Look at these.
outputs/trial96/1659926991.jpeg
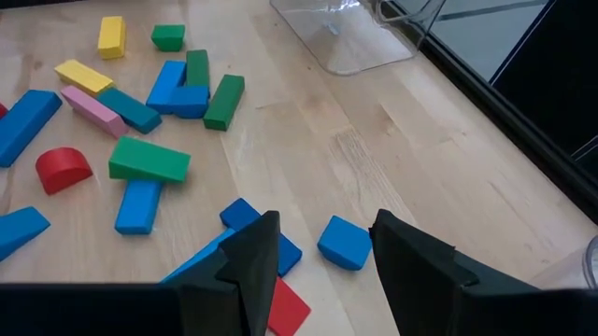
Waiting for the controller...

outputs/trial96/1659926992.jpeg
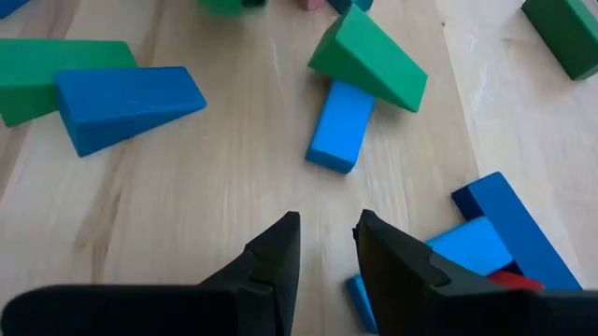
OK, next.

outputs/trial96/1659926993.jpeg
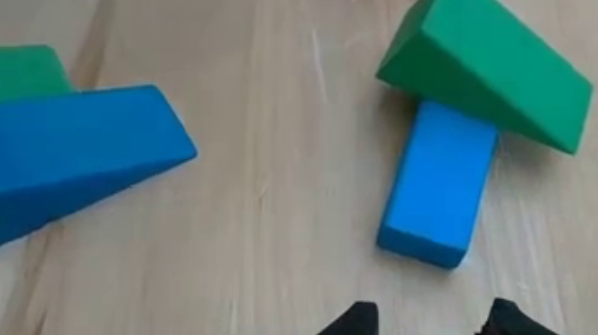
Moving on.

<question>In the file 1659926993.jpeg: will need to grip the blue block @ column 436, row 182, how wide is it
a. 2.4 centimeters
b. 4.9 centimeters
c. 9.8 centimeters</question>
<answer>a</answer>
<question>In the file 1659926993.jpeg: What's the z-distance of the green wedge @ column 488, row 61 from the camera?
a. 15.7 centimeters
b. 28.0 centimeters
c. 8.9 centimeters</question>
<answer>a</answer>
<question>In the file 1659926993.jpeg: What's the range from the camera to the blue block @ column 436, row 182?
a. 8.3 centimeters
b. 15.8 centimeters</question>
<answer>b</answer>
